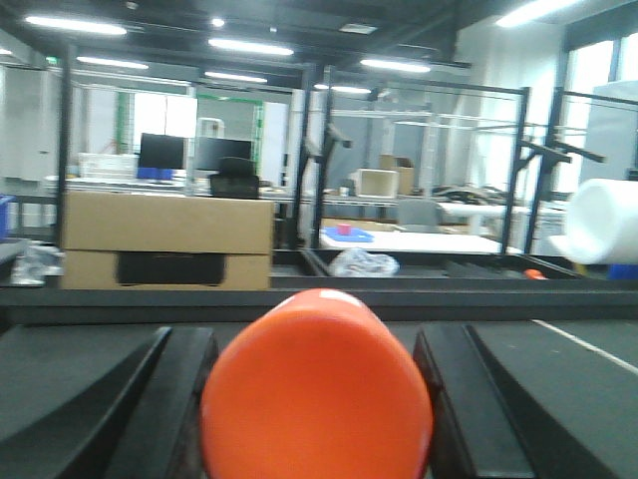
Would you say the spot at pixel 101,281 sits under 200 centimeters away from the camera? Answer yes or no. yes
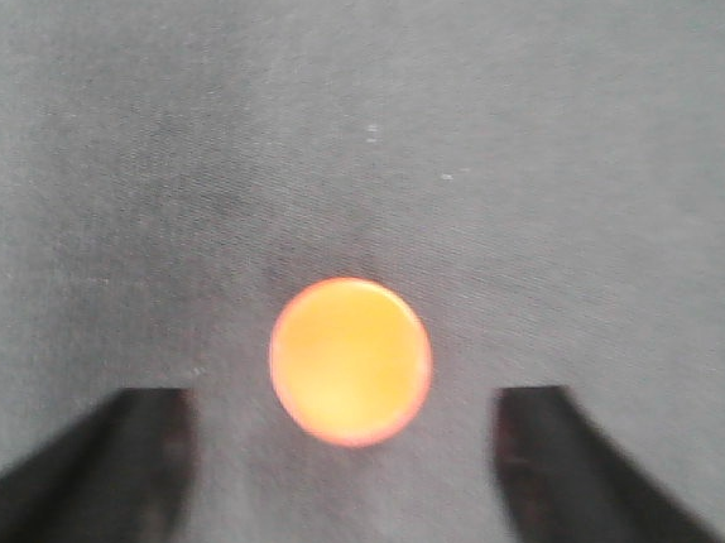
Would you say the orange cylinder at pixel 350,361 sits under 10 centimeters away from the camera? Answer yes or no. no
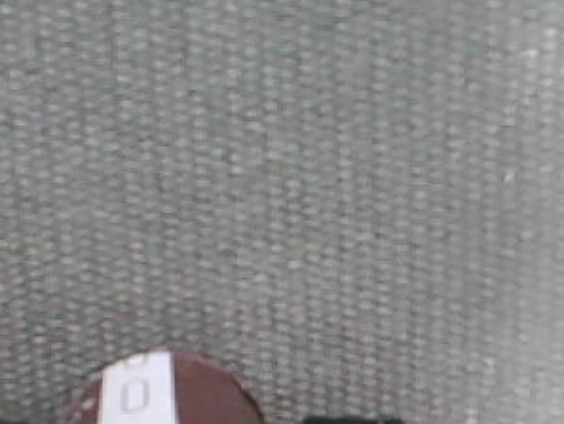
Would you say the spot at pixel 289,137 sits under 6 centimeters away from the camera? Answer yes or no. no
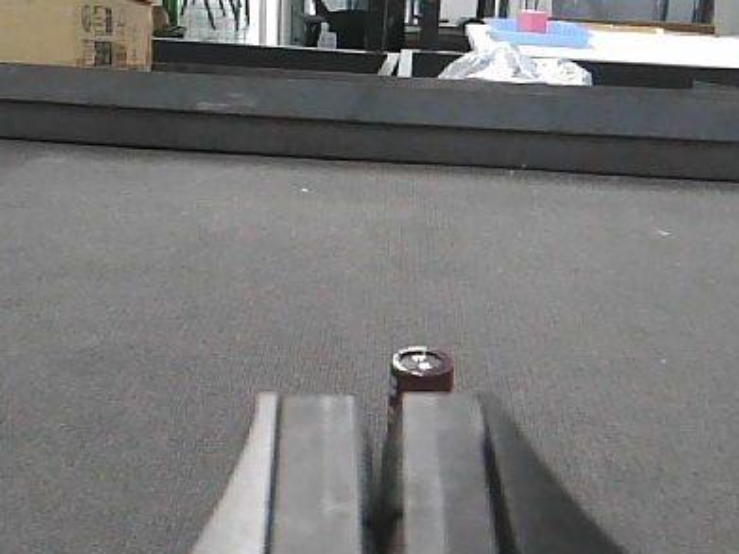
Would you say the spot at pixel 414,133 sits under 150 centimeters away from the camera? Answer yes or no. yes
